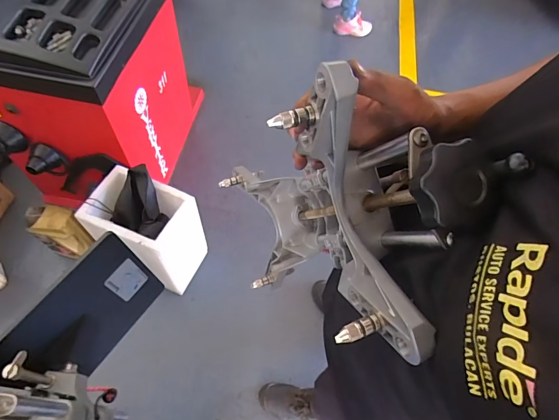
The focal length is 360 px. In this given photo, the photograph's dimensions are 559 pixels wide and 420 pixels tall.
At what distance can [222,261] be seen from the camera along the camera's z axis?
56.65 inches

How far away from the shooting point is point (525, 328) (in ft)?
0.632

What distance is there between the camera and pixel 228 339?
137.7 cm

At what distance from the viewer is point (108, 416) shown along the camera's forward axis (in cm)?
55.4

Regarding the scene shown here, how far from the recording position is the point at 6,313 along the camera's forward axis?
1.323m

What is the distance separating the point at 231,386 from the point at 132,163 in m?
0.951

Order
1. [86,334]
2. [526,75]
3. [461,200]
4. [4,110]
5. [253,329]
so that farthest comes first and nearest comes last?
[253,329] > [4,110] > [86,334] > [526,75] > [461,200]

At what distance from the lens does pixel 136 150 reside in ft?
4.697

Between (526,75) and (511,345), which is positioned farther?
(526,75)

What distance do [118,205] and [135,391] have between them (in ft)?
2.020

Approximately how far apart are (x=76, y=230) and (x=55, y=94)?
47.4 centimetres

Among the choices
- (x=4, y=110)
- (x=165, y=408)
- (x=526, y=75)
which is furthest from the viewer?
(x=165, y=408)

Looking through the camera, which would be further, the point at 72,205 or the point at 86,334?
the point at 72,205

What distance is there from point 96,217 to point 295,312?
2.719ft

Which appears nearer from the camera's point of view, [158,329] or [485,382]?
[485,382]

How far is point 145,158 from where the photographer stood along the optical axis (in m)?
1.489

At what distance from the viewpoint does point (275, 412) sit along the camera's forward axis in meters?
1.187

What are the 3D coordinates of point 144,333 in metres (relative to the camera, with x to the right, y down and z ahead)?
(-0.484, 0.440, 1.280)

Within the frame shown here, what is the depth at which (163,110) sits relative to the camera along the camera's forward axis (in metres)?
1.683

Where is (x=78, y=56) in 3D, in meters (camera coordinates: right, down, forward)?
(-0.545, -0.416, 0.973)

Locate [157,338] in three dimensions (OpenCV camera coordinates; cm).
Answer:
(-43.9, 46.2, 129.0)

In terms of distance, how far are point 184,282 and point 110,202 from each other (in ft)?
1.363

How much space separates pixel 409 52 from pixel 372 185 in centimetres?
241.4
